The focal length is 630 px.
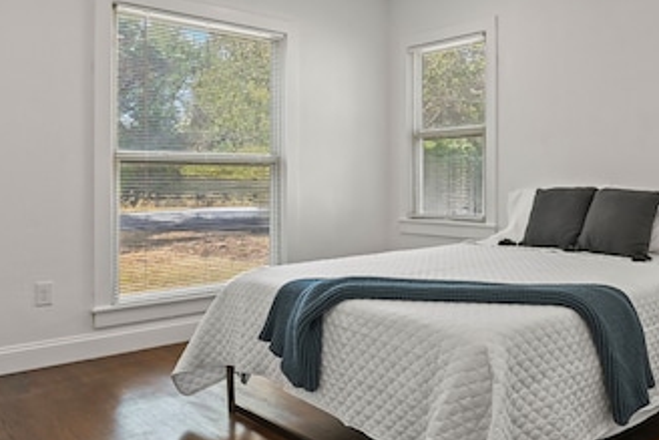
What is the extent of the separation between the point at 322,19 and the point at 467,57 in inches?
46.6

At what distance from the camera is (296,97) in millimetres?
4895

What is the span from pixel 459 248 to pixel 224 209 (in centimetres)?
181

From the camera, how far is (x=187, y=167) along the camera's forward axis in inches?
178

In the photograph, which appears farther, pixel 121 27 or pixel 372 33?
pixel 372 33

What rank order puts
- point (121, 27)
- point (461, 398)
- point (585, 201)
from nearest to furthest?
1. point (461, 398)
2. point (585, 201)
3. point (121, 27)

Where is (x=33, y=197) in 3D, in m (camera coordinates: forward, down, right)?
(3.95, -0.14, -1.63)

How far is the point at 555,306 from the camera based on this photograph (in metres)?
2.05

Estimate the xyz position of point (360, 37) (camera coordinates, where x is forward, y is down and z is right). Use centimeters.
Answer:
(524, -153, 27)

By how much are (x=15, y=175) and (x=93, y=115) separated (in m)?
0.54

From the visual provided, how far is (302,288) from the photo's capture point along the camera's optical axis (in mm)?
2585

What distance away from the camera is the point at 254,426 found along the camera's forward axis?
113 inches

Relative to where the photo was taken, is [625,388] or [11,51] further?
[11,51]

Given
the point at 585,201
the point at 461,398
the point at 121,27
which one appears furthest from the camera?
the point at 121,27

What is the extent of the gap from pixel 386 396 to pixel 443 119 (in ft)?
10.7

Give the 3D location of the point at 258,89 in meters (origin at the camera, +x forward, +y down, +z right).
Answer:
(4.80, -0.97, -0.50)

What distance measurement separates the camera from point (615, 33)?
3.63 metres

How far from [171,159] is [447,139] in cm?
205

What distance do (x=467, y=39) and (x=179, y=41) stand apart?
2.05m

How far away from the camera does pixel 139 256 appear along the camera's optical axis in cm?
438

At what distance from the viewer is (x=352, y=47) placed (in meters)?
5.19

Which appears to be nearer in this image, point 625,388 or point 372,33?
point 625,388

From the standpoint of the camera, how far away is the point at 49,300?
13.2ft
